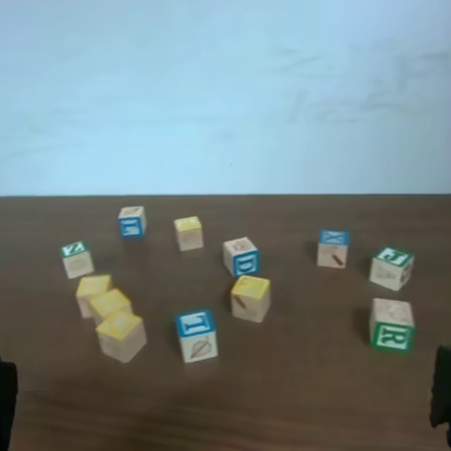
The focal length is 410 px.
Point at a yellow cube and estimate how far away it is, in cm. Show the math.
Pixel: (252, 287)
Opposite edges: (250, 276), (250, 320)
Span in pixels = 320 − 276 = 44 px
True span ≈ 4.2 cm
Distance from the camera = focal length × true span / span in pixels = 410 × 4.2 / 44 = 39.1 cm
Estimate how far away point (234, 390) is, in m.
0.328
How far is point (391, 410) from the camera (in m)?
0.299
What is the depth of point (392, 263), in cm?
40.9
